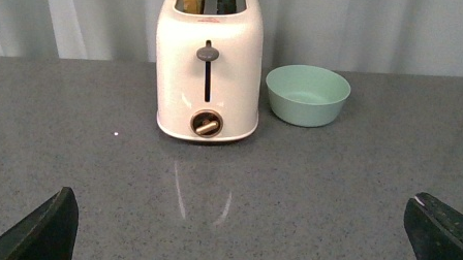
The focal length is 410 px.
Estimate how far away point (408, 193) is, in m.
0.467
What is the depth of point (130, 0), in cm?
73.0
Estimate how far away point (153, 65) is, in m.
0.768
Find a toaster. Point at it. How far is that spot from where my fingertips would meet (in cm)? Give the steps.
Where the fingertips would meet: at (237, 205), depth: about 10.2 cm
Toaster: at (207, 51), depth: about 44.6 cm
Ahead = object depth - fingertip depth = 44.6 - 10.2 = 34.4 cm
Right of the fingertips: about -0.2 cm
Down from the fingertips: about -9.4 cm
Distance = sqrt(ahead^2 + right^2 + down^2) = sqrt(34.4^2 + (-0.2)^2 + (-9.4)^2) = 35.7 cm
